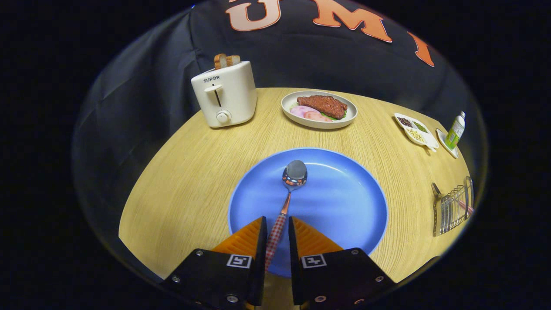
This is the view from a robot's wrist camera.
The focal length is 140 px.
Figure out whether the round wooden table at <184, 190> or pixel <289, 116> is nearer the camera.

The round wooden table at <184, 190>.

I need to know if pixel <218, 65> is closer than 0.4 metres to the camera. Answer yes or no.

Yes.

Next: the white toaster at <224, 95> or the spoon at <294, 174>, which is closer to the camera?

The spoon.

the camera and pixel <222, 82> less than 0.1 metres apart? Answer yes or no.

No.

Pixel <195, 177> or the blue plate at <344, 204>, farther from camera?

Pixel <195, 177>.

Pixel <361, 190> and pixel <298, 110>: which one is nearer to the camera?

Pixel <361, 190>.

camera to pixel <292, 112> distance pls

0.332 metres.

how far pixel <222, 82> from the blue plate at <344, 204>

0.323 metres.

